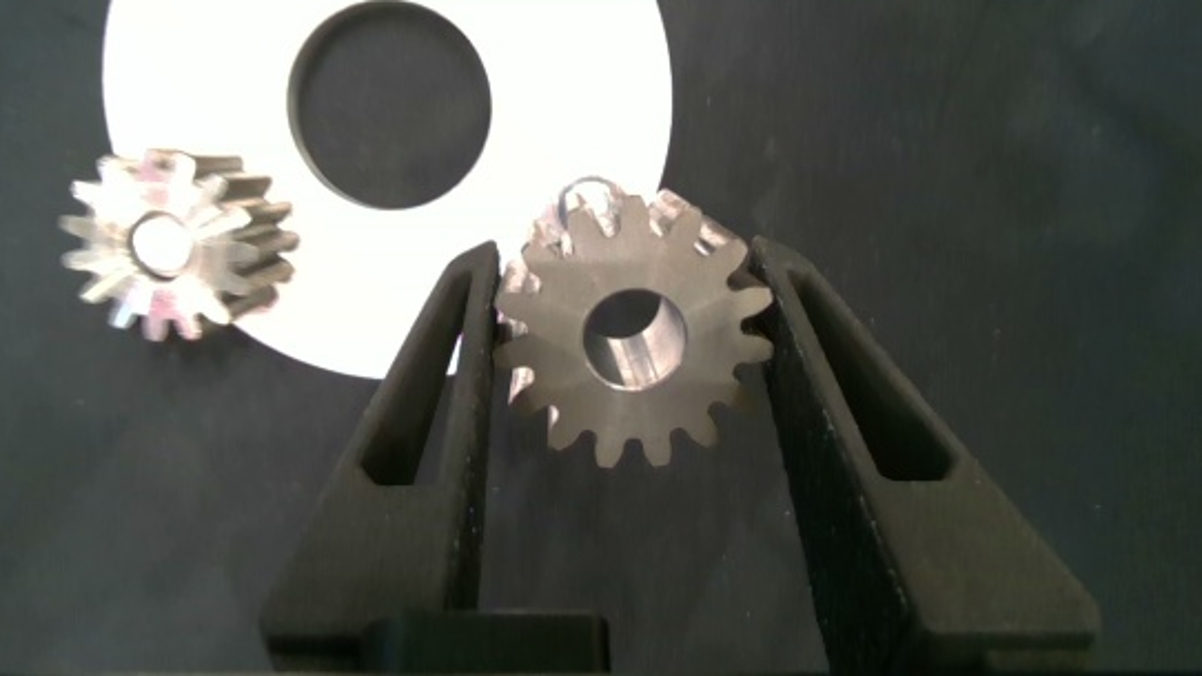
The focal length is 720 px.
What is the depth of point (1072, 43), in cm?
17.3
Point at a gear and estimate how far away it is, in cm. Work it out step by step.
Location: (178, 231)
Edges: (174, 152), (185, 338)
Size in pixels = √((185 − 174)² + (338 − 152)²) = 186 px
Actual size ≈ 3.9 cm
Depth = focal length × actual size / size in pixels = 720 × 3.9 / 186 = 15.1 cm
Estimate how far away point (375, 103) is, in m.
0.178
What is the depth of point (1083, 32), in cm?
17.3
